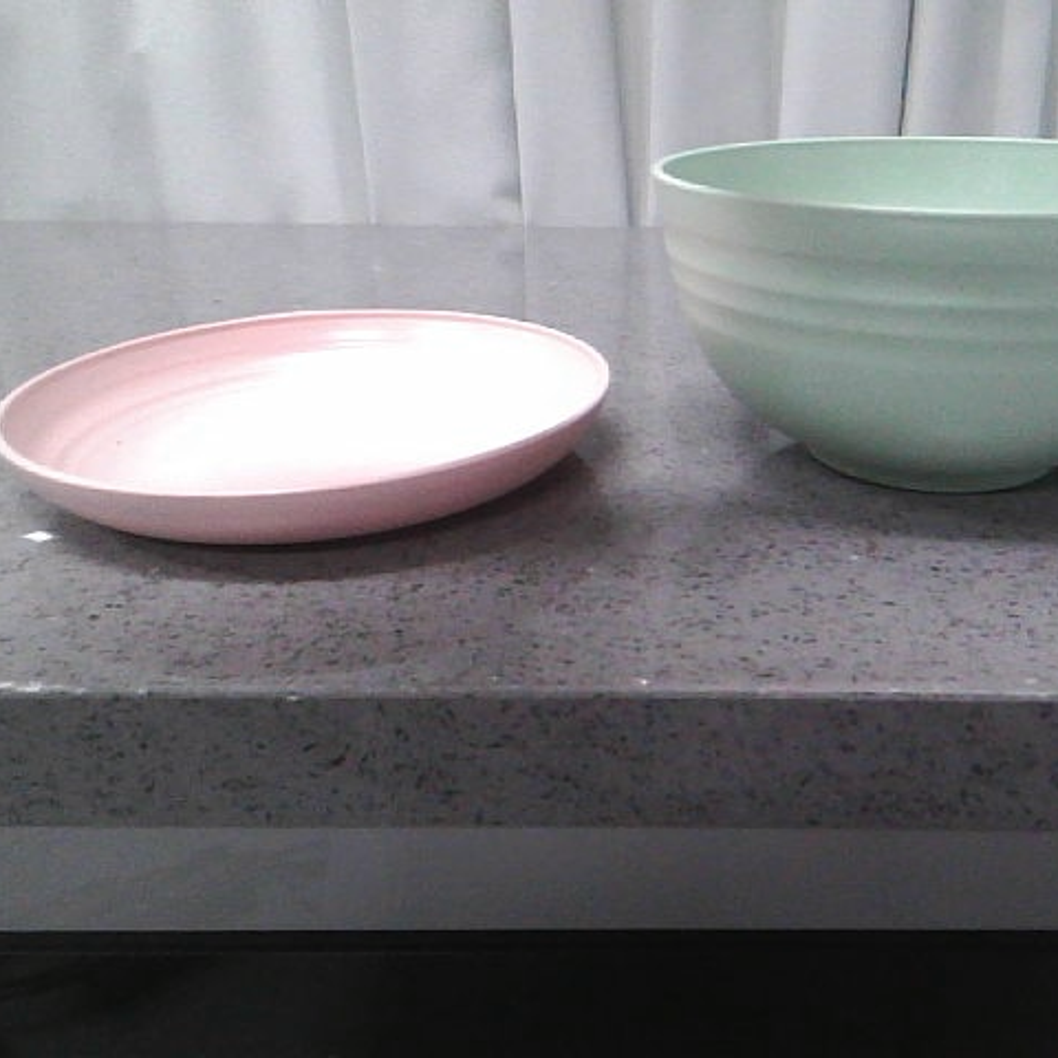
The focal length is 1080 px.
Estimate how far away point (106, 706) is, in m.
0.251
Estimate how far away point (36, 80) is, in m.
0.798
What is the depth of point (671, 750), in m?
0.255
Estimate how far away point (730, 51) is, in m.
0.798
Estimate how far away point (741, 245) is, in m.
0.300
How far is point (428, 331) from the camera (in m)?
0.458
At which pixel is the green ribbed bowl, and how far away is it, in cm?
(920, 314), 28.1 cm
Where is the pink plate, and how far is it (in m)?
(159, 437), 0.394 m
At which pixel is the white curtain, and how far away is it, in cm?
(71, 111), 80.4 cm
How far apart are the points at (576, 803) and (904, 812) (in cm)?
7.9
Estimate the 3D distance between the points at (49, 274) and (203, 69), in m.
0.207
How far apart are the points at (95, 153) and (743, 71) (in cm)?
49.0
